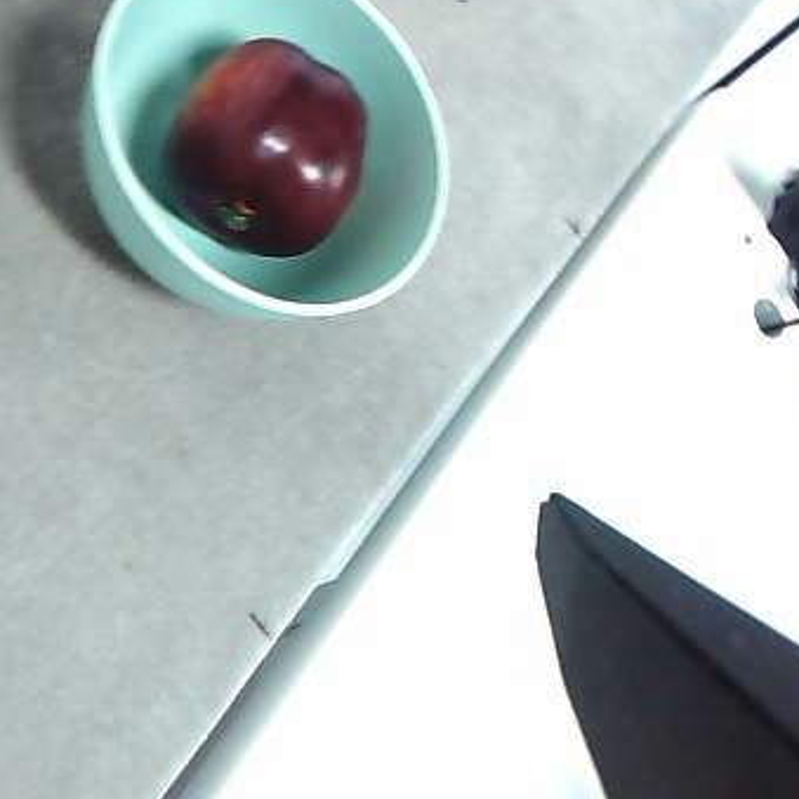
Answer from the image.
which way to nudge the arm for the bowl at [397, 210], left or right Right
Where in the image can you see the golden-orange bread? Golden-orange bread not visible
